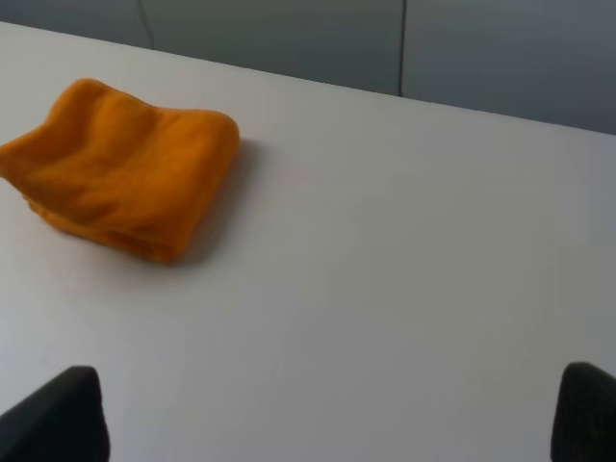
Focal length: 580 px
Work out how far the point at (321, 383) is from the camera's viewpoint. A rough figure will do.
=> 44 cm
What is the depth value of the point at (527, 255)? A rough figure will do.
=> 49 cm
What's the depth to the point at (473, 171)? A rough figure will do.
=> 56 cm
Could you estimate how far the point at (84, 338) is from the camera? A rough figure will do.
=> 48 cm
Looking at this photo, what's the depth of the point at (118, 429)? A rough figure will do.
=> 43 cm
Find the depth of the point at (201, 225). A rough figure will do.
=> 55 cm
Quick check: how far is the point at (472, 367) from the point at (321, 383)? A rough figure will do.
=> 11 cm
